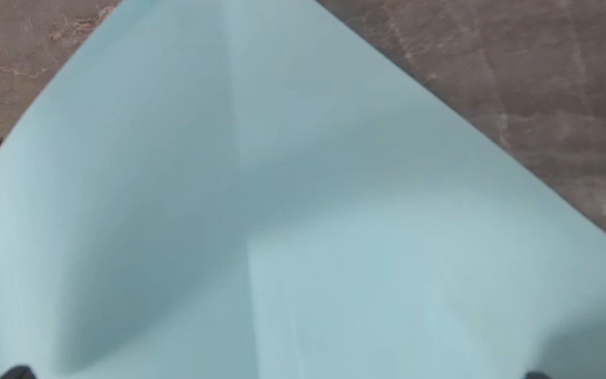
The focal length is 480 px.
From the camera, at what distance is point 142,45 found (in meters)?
0.142

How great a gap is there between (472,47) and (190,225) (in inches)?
3.37

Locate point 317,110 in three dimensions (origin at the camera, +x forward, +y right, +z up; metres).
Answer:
(0.113, 0.003, 0.018)

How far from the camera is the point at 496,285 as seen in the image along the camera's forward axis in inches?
3.97

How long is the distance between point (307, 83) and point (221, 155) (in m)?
0.031

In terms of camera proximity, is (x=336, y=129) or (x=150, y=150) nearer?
(x=336, y=129)

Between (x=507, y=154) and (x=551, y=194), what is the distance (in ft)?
0.033

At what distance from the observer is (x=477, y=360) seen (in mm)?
104

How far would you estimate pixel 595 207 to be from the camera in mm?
91

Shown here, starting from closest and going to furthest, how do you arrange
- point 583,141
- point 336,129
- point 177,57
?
point 583,141, point 336,129, point 177,57

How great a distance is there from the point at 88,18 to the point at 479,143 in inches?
5.23

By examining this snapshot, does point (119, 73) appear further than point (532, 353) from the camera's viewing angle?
Yes

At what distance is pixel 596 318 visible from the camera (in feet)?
0.305

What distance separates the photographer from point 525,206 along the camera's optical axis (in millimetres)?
96

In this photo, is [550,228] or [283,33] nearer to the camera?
[550,228]

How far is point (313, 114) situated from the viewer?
11.4 cm

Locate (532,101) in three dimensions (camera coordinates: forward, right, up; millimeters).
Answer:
(93, 43, 16)

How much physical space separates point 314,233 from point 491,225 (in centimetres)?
3.9

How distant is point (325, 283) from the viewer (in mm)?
118

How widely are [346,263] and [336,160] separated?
22 millimetres

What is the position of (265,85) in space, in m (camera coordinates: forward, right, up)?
(0.119, -0.010, 0.025)

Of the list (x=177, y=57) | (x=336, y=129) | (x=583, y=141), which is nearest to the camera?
(x=583, y=141)

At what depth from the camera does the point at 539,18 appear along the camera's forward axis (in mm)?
90
